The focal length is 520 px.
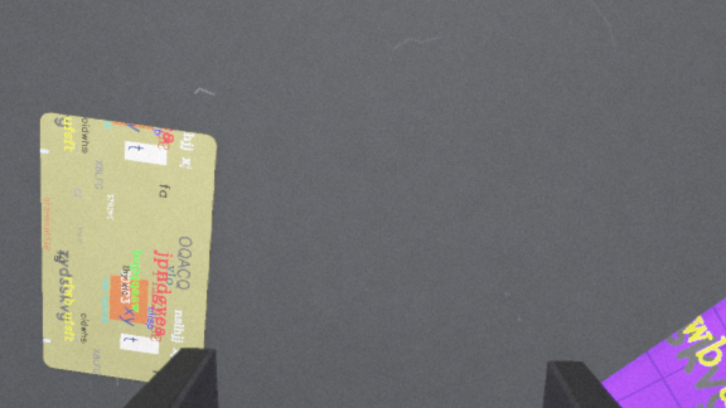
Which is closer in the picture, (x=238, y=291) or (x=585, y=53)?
(x=585, y=53)

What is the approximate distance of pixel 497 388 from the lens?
6.75 inches

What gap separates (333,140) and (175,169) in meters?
0.049

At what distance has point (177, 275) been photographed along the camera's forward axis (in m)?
0.170

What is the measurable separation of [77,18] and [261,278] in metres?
0.094

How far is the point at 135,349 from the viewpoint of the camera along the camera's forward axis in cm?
17.7

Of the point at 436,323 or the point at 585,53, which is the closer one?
the point at 585,53

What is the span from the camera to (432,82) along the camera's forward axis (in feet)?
0.494

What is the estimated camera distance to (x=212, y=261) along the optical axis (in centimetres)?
16.9

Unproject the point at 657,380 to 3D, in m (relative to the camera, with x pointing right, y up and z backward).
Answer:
(0.096, -0.058, -0.170)

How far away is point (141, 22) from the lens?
0.153 meters

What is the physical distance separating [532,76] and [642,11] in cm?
3.3

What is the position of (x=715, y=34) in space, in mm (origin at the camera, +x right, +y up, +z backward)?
(97, 47, -142)

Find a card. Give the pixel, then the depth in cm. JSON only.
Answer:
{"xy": [124, 243], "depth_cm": 16.9}

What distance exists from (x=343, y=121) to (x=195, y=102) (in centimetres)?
4.4

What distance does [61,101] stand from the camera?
16.0 cm

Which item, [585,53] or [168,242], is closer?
[585,53]

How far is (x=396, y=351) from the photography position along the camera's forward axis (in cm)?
17.1
